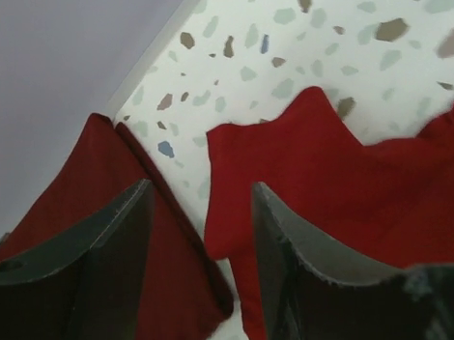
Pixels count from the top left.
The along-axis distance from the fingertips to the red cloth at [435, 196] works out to 0.04 meters.
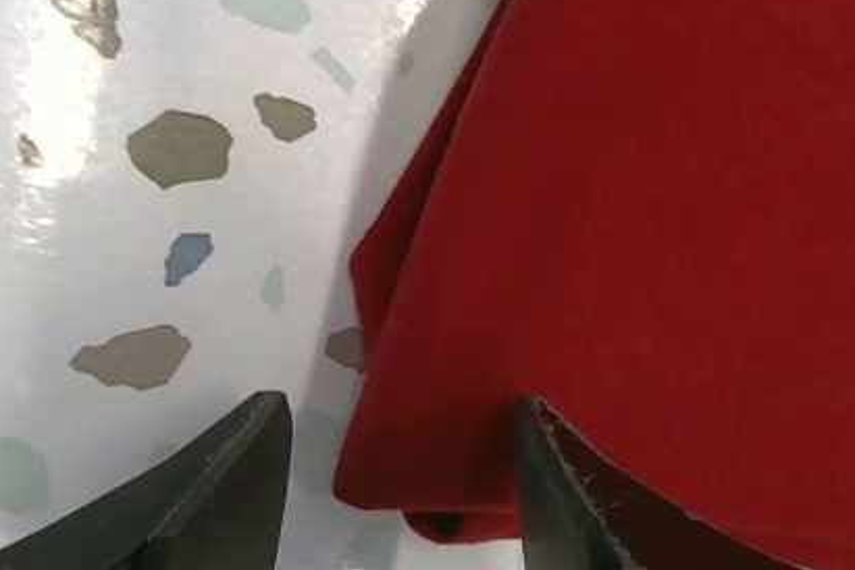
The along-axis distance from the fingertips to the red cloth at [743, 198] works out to 0.04 meters.
